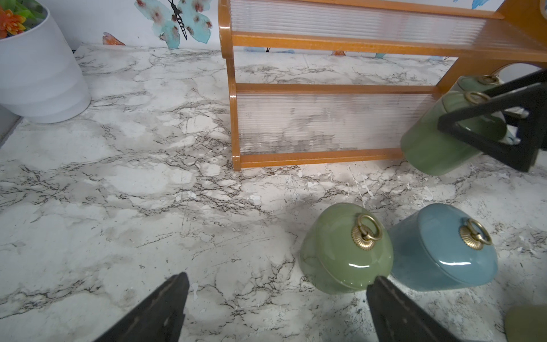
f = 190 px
pixel <275, 204> z distance from camera: 27.1 cm.
estimated 3D distance, pixel <283, 87> to pixel <266, 127>: 10.1 cm.
camera depth of pixel <99, 136>: 29.8 cm.
pixel <266, 127> distance from viewpoint: 34.5 cm.
pixel <104, 76> range from camera: 37.4 cm.
lens-to-pixel <476, 103> distance: 20.5 cm.
pixel <283, 87> distance from lens: 38.9 cm.
depth at pixel <355, 40>: 20.7 cm.
